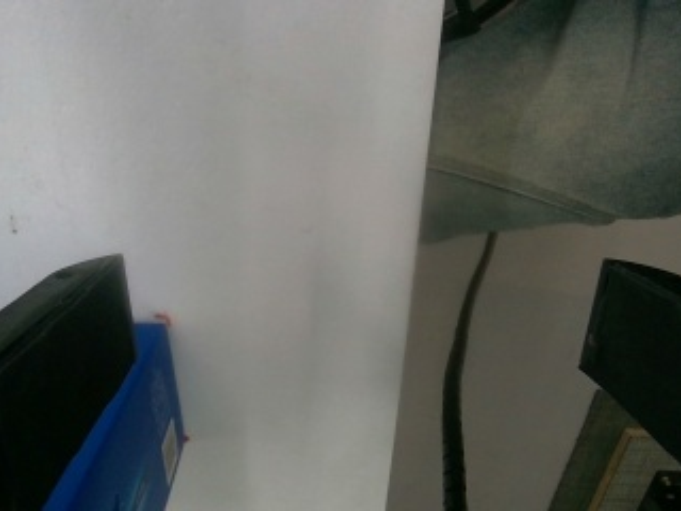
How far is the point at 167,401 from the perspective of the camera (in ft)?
0.86

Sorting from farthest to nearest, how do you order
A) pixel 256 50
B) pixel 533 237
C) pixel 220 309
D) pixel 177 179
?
pixel 533 237, pixel 220 309, pixel 177 179, pixel 256 50

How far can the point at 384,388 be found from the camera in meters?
0.29

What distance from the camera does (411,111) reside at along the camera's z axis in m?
0.23

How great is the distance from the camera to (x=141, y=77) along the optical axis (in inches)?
8.34

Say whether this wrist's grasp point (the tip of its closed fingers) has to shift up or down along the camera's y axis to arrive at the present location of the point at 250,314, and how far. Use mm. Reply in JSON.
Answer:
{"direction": "down", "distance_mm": 26}

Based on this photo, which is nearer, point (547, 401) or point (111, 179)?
point (111, 179)

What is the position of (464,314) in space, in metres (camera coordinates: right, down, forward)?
(0.273, 0.129, 1.040)

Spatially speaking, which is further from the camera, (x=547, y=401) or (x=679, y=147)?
(x=547, y=401)

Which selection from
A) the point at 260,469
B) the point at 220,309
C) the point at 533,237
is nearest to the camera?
the point at 220,309

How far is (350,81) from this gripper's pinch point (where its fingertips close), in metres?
0.14

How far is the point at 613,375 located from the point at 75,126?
9.39 inches

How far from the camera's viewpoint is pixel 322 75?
0.22 meters

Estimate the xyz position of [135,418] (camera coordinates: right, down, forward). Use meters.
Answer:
(-0.098, 0.078, 0.214)

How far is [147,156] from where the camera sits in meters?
0.23

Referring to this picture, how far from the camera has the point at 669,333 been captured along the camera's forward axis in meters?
0.08

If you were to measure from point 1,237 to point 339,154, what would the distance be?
0.618 feet

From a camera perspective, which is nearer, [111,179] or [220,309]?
[111,179]

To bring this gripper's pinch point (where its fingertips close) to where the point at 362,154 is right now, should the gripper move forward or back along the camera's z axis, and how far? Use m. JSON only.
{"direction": "forward", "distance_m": 0.119}

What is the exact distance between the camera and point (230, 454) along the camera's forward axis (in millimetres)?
310

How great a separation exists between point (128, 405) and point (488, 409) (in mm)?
1098

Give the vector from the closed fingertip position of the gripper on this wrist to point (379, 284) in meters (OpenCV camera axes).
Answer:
(0.019, 0.009, 0.149)

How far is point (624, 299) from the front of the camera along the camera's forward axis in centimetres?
8.7

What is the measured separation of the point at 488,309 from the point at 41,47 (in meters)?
0.98

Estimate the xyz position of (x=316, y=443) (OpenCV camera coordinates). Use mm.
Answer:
(-17, 127, 310)

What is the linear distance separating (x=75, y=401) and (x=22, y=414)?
0.041ft

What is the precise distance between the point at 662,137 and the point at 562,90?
0.08 meters
